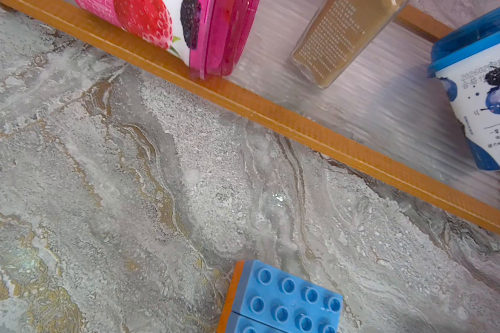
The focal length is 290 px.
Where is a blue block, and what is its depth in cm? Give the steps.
Position in the image: (292, 305)
Edge pixels: (238, 283), (338, 322)
Size in pixels = √((338 − 238)² + (322 − 283)²) = 107 px
Real size ≈ 6.6 cm
Distance from the camera = focal length × real size ÷ size in pixels = 290 × 6.6 ÷ 107 = 17.9 cm
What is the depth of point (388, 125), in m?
0.272
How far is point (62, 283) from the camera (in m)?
0.184
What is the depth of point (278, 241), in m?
0.225
